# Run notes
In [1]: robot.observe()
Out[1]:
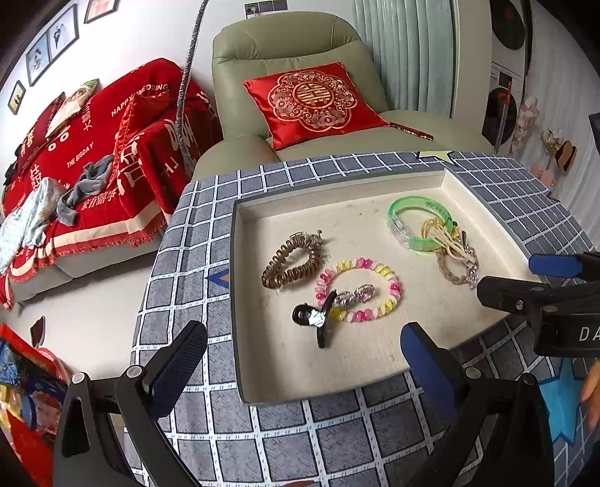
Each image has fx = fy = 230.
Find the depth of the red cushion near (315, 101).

65.7cm.

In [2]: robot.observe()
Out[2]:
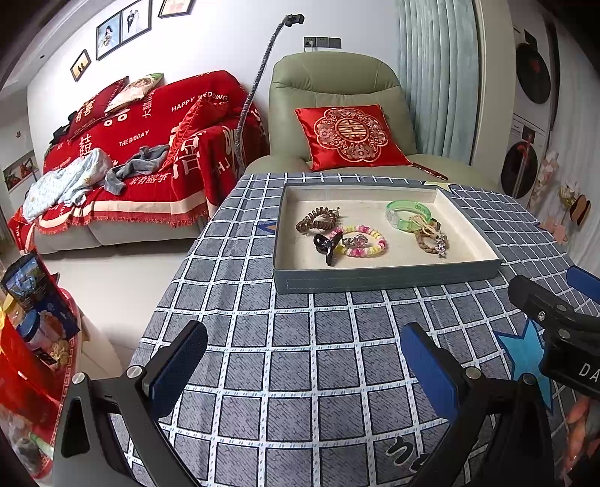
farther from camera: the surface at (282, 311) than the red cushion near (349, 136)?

Nope.

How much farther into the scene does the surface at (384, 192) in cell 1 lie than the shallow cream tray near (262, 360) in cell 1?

11.4cm.

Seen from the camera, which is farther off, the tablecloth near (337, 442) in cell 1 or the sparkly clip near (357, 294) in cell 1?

The sparkly clip.

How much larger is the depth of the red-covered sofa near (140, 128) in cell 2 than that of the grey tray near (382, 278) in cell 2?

90.8cm.

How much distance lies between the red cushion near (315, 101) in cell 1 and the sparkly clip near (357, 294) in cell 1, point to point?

73.5cm.

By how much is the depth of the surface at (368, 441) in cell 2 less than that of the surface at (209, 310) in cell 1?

7.9cm.

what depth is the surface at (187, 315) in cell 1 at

20.1cm.

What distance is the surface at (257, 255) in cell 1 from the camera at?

23.5cm.

